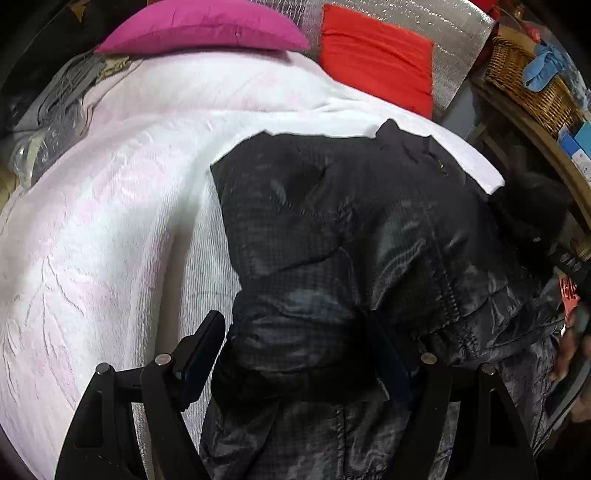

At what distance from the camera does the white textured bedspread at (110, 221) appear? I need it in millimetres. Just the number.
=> 152
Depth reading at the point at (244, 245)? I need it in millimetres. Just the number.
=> 135
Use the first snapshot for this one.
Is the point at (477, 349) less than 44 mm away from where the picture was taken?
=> Nope
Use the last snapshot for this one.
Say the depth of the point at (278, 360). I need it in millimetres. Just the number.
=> 102
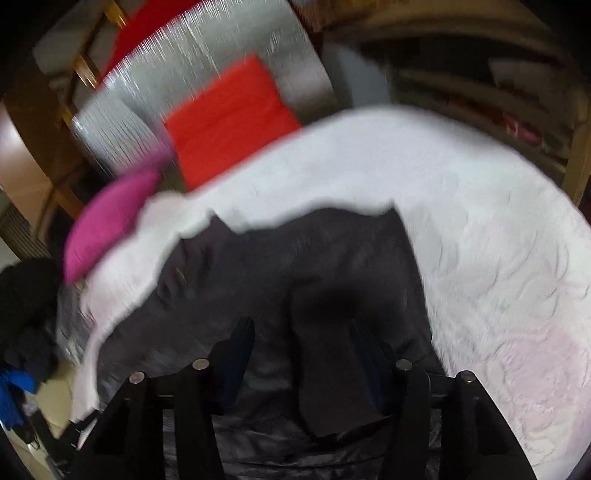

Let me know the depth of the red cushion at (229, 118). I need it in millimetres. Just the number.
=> 541
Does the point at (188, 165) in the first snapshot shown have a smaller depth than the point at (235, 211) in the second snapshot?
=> Yep
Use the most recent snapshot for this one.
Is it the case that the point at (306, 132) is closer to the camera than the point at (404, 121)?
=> Nope
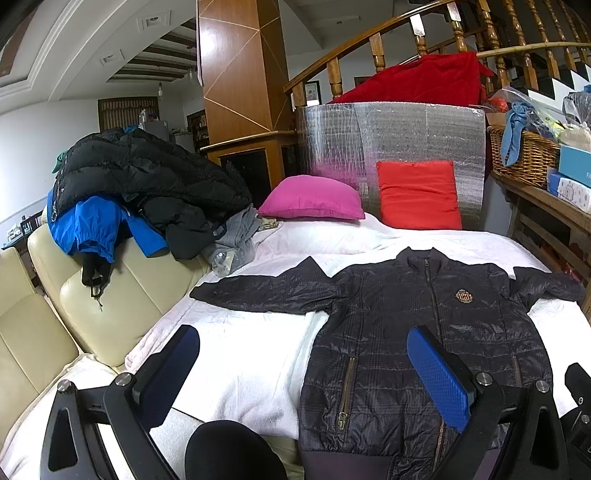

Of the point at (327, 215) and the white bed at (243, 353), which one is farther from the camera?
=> point at (327, 215)
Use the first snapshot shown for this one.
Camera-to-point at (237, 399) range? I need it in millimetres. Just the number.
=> 100
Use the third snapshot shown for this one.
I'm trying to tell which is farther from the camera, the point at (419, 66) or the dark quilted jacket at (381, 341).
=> point at (419, 66)
